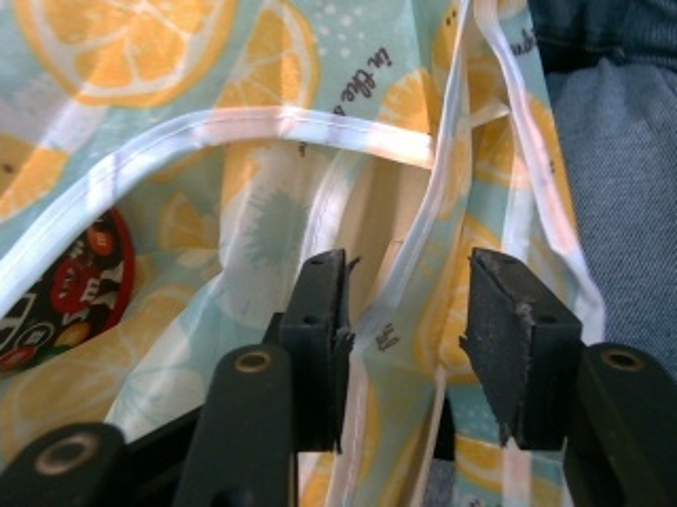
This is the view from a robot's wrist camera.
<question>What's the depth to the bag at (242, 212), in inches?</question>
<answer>4.1 in from the camera.</answer>
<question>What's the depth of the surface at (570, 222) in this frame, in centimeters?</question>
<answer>Roughly 10.6 cm.</answer>
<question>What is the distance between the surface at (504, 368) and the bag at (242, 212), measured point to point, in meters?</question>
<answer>Approximately 0.064 m.</answer>
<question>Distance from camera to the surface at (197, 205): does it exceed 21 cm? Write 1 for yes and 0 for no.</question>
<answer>0</answer>
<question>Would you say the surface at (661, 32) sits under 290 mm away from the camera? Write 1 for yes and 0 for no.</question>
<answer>1</answer>
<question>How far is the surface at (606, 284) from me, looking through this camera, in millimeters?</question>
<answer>The camera is 163 mm from the surface at (606, 284).</answer>
